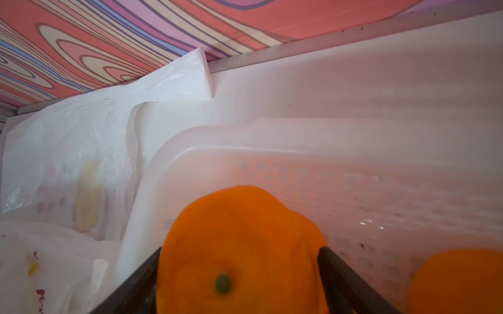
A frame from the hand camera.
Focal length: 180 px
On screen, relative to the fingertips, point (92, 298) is lower.
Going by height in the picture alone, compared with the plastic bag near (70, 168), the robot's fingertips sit lower.
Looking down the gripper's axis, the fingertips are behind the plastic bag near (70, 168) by 7.7 inches.
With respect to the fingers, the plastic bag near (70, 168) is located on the left.
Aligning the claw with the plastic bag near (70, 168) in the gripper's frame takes 11.6 inches to the left and 2.4 inches down.
